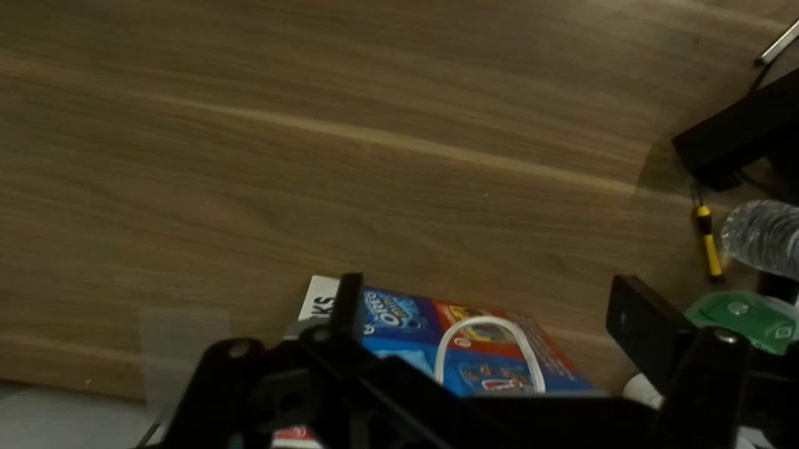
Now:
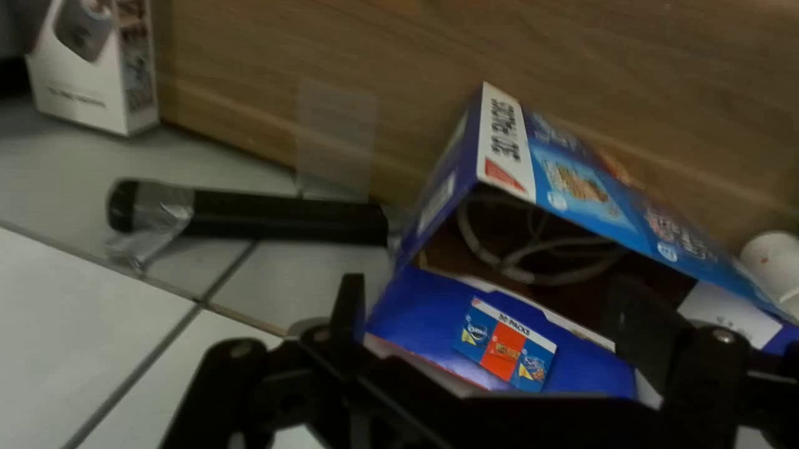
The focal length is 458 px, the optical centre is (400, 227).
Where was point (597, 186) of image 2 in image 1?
hidden
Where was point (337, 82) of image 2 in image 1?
[181, 304]
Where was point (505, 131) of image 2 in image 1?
hidden
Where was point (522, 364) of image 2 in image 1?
out of view
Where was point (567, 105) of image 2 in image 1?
[421, 290]
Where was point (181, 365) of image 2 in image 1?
out of view
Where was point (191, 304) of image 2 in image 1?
out of view
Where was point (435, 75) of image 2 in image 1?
[285, 282]
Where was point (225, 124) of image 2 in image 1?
[55, 368]
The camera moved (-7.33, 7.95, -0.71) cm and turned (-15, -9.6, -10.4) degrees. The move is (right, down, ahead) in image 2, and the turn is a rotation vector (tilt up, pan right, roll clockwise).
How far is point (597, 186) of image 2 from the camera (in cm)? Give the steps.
Same point in image 1: hidden, so can't triangulate
Depth by eye ≈ 35.6 cm
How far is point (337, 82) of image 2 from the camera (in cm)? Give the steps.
Same point in image 1: (181, 304)
Lens distortion: small
Without the rotation = (181, 304) rotated by (15, 9.6, 10.4) degrees = (270, 151)
Parallax in y = 151 − 82 = 69 px
Pixels from centre = 151 − 227 = -76 px
Depth = (focal length × move down − pixels from centre × move ahead) ÷ parallax = (458 × 7.95 − (-76) × (-0.71)) ÷ 69 = (3641.1 − 53.96) ÷ 69 = 3587.14 ÷ 69 = 52.0 cm
